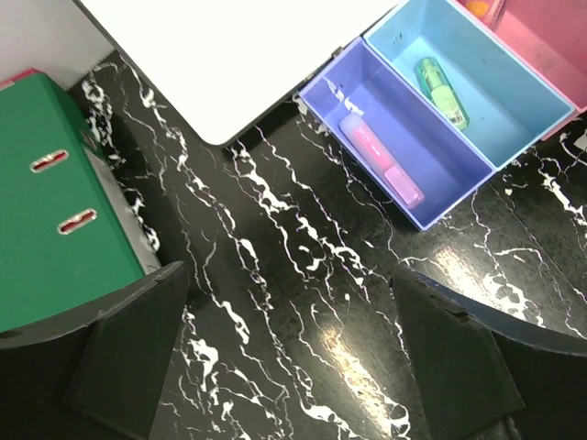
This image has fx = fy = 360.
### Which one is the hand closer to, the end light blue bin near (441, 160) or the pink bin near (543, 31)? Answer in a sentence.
Between the pink bin near (543, 31) and the end light blue bin near (441, 160), the end-of-arm tool is nearest to the end light blue bin.

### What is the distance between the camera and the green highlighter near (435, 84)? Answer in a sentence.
The green highlighter near (435, 84) lies at roughly 359 millimetres from the camera.

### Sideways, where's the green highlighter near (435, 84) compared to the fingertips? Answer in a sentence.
The arm's lateral step to align the jaws with the green highlighter near (435, 84) is 142 millimetres right.

